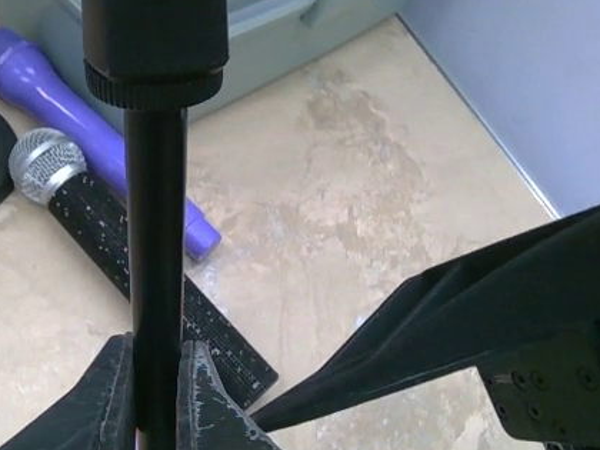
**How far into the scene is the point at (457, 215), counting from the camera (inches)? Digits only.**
22

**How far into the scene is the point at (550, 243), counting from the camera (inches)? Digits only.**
6

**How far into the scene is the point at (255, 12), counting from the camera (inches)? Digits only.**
17

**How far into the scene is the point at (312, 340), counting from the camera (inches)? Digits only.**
17

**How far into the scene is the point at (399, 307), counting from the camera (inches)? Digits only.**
8

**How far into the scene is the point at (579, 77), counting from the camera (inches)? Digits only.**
25

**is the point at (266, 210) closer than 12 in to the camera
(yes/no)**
No

